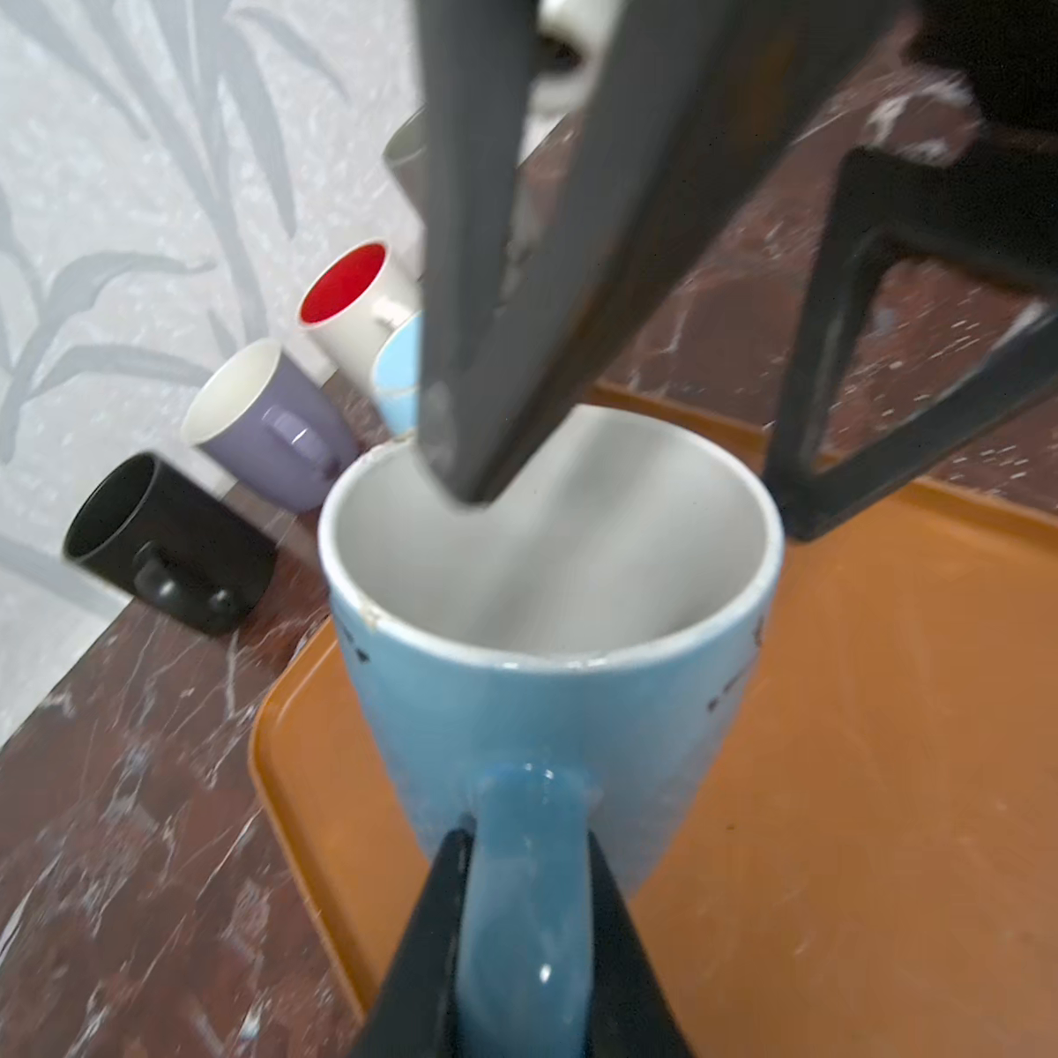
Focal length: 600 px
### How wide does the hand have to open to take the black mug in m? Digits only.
0.076

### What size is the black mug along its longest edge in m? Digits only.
0.127

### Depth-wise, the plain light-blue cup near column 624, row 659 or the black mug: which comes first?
plain light-blue cup

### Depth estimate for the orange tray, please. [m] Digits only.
0.165

